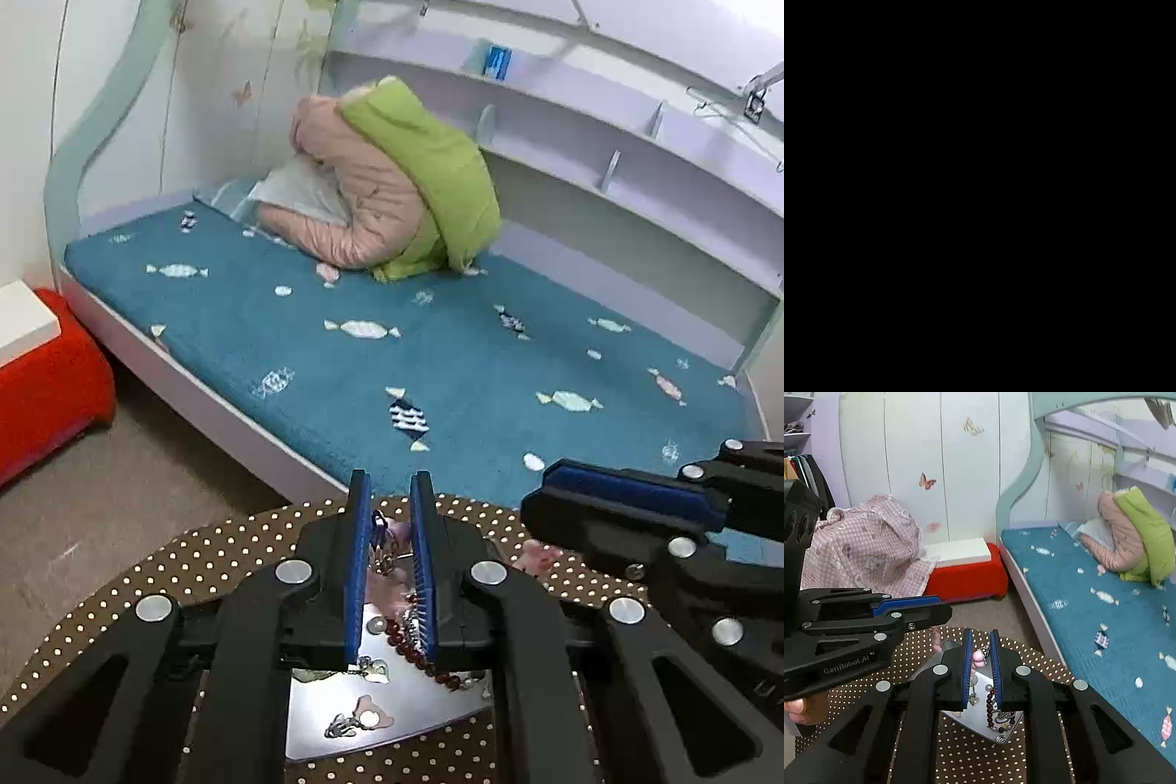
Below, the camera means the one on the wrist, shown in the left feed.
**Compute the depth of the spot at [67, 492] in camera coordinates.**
36.4 in

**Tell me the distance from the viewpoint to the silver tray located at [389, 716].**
8.3 in

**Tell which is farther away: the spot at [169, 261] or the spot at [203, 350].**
The spot at [169, 261]

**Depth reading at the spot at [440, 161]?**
44.7 in

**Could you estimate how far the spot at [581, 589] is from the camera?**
12.0 in

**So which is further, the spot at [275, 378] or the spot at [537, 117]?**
The spot at [537, 117]

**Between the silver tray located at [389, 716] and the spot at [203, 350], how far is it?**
30.9 in

